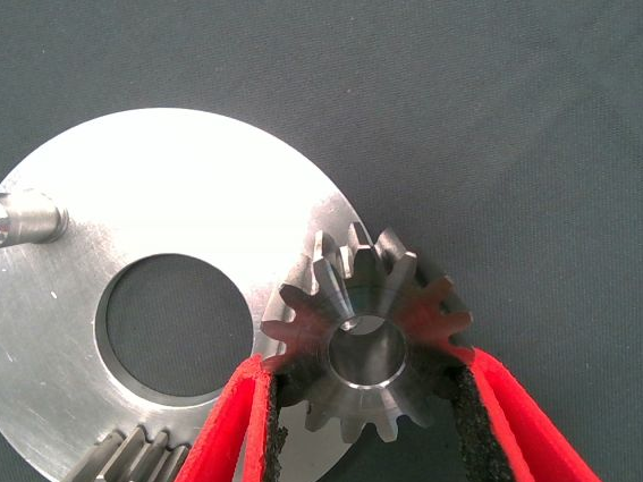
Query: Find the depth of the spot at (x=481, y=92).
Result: 134 mm
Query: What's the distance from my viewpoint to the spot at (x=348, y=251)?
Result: 85 mm
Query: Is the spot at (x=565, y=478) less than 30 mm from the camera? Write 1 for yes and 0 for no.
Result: 0
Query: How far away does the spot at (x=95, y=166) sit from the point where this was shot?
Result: 129 mm
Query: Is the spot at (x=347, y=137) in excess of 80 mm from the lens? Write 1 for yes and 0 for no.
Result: 1
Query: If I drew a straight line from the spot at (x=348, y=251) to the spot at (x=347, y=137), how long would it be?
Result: 61 mm
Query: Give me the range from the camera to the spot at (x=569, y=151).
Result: 136 mm
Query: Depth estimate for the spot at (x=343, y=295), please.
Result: 80 mm
